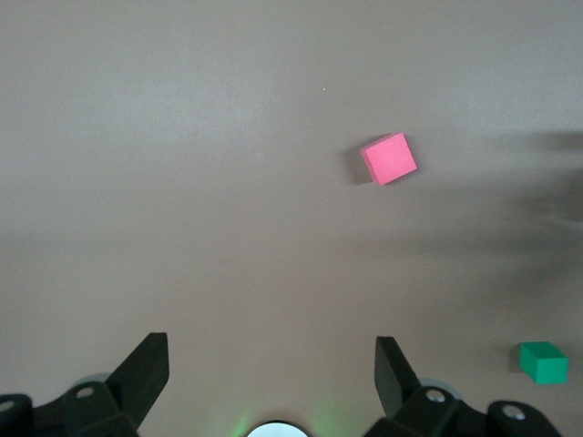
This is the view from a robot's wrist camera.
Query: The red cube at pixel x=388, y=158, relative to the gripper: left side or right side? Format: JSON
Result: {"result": "right"}
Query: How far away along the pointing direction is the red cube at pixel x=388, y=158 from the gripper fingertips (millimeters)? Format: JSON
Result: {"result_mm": 374}
